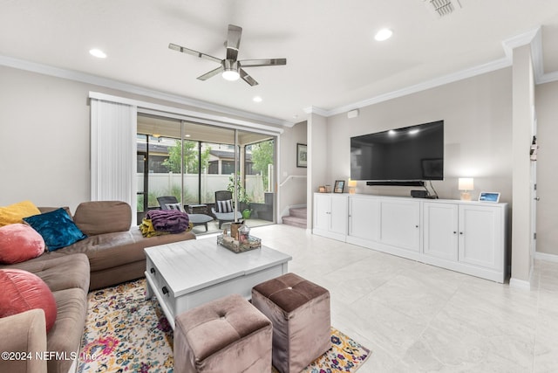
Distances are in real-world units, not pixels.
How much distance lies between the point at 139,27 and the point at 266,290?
9.06 ft

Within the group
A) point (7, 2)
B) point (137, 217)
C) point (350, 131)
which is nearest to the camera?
point (7, 2)

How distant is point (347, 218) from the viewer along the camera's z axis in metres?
4.15

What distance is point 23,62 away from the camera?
294 centimetres

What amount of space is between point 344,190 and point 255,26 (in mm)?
3385

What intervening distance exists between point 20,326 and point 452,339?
2380mm

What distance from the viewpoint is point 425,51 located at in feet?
8.84

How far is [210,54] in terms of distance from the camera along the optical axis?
9.22ft

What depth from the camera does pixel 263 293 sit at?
4.92ft

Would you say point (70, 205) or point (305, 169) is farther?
point (305, 169)

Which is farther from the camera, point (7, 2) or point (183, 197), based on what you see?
point (183, 197)

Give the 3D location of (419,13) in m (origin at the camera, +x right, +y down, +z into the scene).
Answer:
(1.30, -1.59, 2.10)

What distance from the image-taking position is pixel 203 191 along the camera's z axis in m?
4.74

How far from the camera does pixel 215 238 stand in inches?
101

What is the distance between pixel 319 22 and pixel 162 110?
3048 mm

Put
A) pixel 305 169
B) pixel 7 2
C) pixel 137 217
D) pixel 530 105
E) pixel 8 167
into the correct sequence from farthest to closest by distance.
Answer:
pixel 305 169, pixel 137 217, pixel 8 167, pixel 530 105, pixel 7 2

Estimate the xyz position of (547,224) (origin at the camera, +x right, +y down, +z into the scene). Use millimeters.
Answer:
(3732, 532, 3158)

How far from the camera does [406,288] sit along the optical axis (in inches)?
93.9

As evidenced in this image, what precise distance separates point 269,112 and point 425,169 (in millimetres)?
3282

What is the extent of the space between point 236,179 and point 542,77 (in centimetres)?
524

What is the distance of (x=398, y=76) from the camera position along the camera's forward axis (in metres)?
3.35

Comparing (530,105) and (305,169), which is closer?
(530,105)

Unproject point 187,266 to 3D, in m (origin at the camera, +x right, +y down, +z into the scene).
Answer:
(-0.71, 0.62, 1.75)
